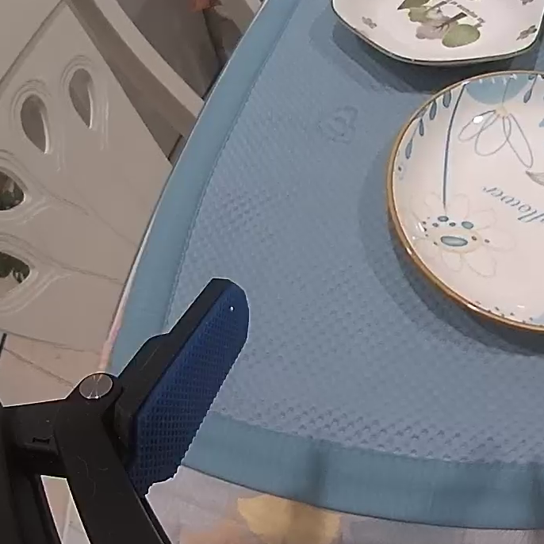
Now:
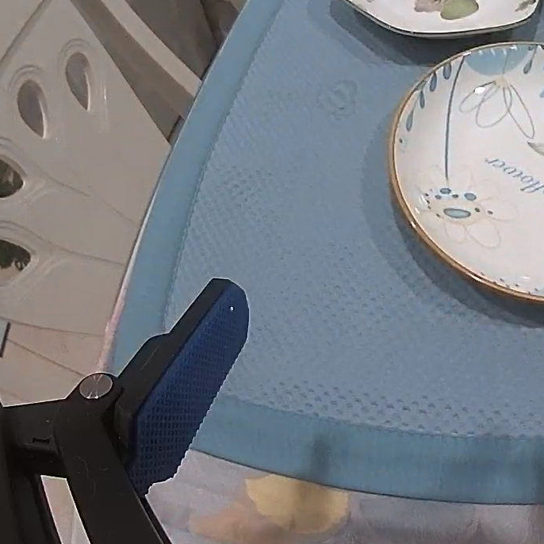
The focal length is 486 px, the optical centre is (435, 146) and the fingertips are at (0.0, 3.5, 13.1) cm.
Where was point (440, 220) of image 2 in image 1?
[437, 248]
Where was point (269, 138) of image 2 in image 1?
[269, 162]
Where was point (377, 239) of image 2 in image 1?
[374, 265]
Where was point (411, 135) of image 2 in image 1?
[410, 162]
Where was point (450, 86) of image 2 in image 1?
[450, 115]
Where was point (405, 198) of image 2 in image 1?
[402, 226]
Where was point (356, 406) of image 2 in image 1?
[349, 429]
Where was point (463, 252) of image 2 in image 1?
[459, 280]
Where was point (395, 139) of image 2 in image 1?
[394, 167]
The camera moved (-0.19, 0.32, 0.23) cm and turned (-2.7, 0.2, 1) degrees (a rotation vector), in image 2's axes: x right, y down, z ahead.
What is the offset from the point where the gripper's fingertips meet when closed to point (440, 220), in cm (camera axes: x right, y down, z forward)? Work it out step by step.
Match in image 1: (437, 248)
Lens distortion: small
Without the rotation = (437, 248) rotated by (2.7, -0.2, -1) degrees = (437, 224)
Parallax in y = 224 − 220 = 4 px, too small to triangulate
Estimated depth ≈ 28.1 cm
Right of the camera = (x − centre x) × depth / focal length = (440 − 435) × 28.1 / 486 = 0.3 cm
Down from the camera = (y − centre y) × depth / focal length = (220 − 146) × 28.1 / 486 = 4.3 cm
Offset = (right, down, depth) − fingertips = (0.3, 4.3, 28.1) − (0.0, 3.5, 13.1) = (0.3, 0.8, 15.0) cm
Between the fingers? no
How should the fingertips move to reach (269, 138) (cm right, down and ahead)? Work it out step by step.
Match in image 1: (269, 162)
Lens distortion: small
Without the rotation = (269, 162) rotated by (2.7, -0.2, -1) degrees = (267, 142)
Parallax in y = 142 − 138 = 4 px, too small to triangulate
Estimated depth ≈ 32.3 cm
Right of the camera ≈ -11.5 cm
Down from the camera ≈ -0.5 cm
Offset = (right, down, depth) − fingertips = (-11.5, -0.5, 32.3) − (0.0, 3.5, 13.1) = (-11.5, -4.0, 19.2) cm
Between the fingers? no
